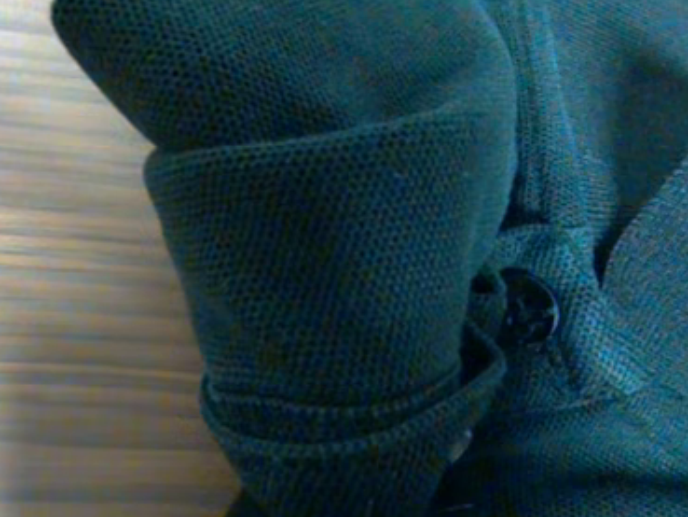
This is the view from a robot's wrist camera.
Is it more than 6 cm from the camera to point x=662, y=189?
Yes.

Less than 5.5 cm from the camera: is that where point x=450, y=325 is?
No.

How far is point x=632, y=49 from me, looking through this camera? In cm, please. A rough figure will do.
13 cm.

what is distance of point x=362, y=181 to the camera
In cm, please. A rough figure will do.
7 cm.

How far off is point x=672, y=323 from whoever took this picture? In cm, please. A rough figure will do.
11 cm.

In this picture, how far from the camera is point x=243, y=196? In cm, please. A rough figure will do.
6 cm.

